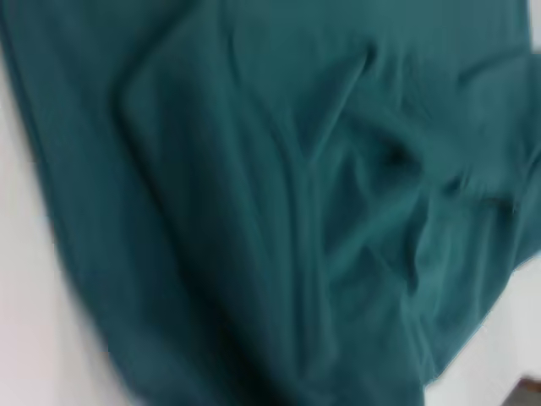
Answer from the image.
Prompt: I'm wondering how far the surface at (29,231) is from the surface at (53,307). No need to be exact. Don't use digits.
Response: Twenty-four millimetres

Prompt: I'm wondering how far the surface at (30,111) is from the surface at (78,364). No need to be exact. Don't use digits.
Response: Eighty millimetres

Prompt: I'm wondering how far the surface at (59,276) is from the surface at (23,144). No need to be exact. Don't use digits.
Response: Forty-two millimetres

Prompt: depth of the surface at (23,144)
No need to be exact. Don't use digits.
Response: One hundred fifty-seven millimetres

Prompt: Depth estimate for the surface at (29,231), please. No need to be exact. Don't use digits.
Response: One hundred fifty-six millimetres

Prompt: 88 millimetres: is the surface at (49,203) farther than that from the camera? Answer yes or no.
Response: Yes

